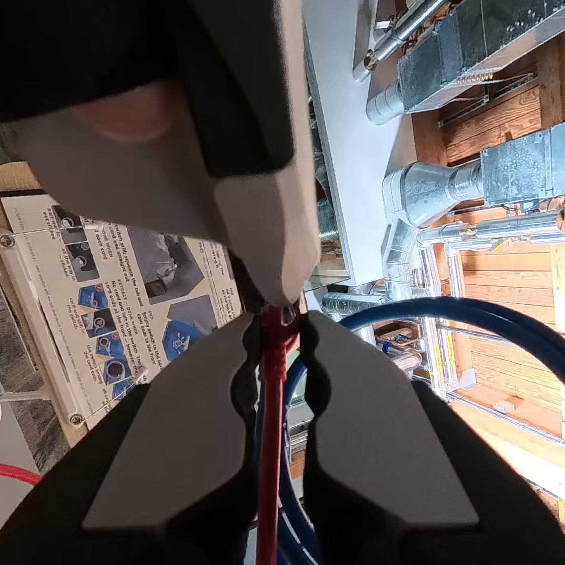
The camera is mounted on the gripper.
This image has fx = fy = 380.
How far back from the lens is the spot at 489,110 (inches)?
It's 114.4 inches away.
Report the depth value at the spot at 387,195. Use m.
Its depth is about 3.094 meters.
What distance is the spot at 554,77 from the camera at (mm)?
Close to 2151 millimeters.
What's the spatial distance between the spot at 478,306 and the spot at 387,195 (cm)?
I'd say 312.1 centimeters.
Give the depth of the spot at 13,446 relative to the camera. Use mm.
It's roughly 524 millimeters from the lens.
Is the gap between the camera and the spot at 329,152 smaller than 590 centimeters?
Yes
